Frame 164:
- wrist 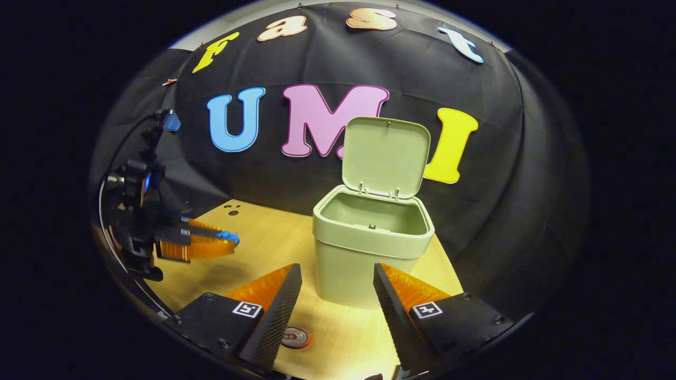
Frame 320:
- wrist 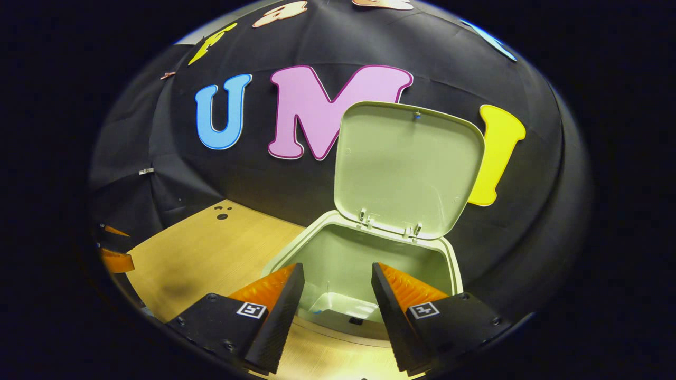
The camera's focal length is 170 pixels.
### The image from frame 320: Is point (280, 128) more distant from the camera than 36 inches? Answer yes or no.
No.

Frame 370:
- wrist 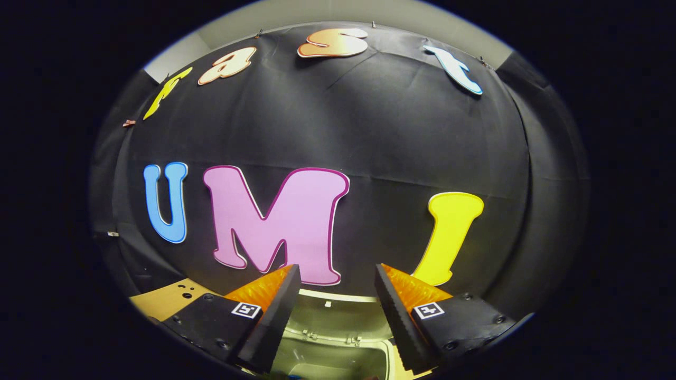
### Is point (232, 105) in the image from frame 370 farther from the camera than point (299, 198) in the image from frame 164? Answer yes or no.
No.

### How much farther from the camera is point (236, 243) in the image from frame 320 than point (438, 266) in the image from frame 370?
7 inches.

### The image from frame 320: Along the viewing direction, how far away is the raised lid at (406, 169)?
8 inches.

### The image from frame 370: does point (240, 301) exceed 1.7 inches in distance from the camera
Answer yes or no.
Yes.

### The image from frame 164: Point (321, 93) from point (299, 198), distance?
19 inches.

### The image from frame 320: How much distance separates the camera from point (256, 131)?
17 inches.

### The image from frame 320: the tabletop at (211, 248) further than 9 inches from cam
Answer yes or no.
Yes.

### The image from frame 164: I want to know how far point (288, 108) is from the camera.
20 inches.

